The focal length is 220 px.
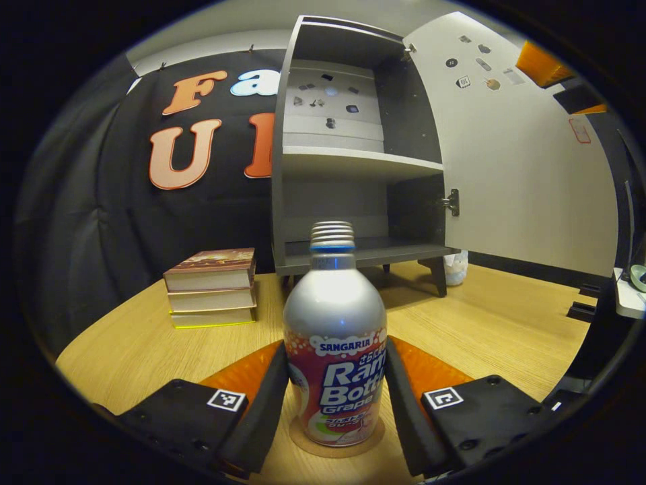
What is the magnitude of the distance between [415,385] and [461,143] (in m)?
0.446

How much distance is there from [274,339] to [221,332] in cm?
10.6

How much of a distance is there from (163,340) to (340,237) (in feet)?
1.276

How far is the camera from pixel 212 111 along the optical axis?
0.606 meters

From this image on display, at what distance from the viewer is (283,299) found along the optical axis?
0.494 meters

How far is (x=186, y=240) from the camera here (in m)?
0.656

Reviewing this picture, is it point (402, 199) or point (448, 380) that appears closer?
point (448, 380)

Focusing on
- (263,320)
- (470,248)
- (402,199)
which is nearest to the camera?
(470,248)

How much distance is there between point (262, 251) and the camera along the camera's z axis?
71.2 centimetres

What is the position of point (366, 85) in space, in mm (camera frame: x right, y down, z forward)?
(150, -661, 581)

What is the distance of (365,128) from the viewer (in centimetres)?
59.7

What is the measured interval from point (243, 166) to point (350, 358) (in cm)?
73.2

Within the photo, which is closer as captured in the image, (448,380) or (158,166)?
(448,380)

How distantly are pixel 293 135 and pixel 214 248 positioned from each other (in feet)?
1.604

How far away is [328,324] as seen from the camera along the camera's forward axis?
9.5 centimetres

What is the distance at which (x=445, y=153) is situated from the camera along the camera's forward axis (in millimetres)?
363

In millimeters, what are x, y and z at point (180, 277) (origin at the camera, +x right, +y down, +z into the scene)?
(-260, 71, 327)

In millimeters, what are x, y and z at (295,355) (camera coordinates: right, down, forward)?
(-16, 70, 102)

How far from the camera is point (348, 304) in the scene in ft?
0.326

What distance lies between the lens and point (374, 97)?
1.949 ft

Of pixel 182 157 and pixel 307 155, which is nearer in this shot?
pixel 307 155

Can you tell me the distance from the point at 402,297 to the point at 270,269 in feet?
1.501

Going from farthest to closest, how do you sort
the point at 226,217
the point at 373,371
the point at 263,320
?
1. the point at 226,217
2. the point at 263,320
3. the point at 373,371
